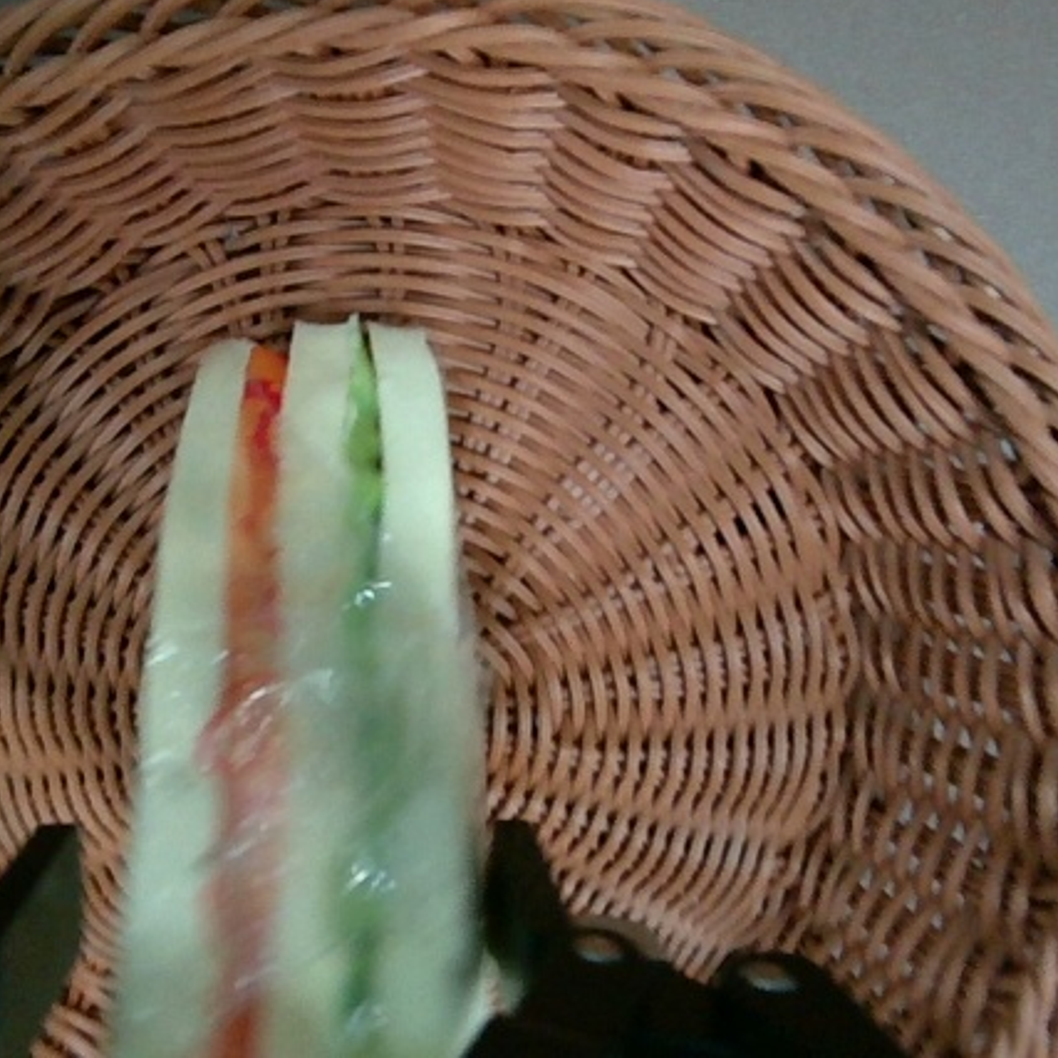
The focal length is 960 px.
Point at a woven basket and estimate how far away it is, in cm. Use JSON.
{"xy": [806, 489], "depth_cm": 20.0}
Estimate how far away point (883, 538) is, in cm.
19.8
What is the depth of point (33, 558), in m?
0.21
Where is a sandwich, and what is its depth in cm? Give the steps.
Position in the image: (310, 613)
Endpoints: (142, 687), (479, 687)
Size in the image = 479 − 142 = 337 px
Physical size ≈ 5.7 cm
Depth = focal length × physical size ÷ size in the image = 960 × 5.7 ÷ 337 = 16.2 cm
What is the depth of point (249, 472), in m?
0.17
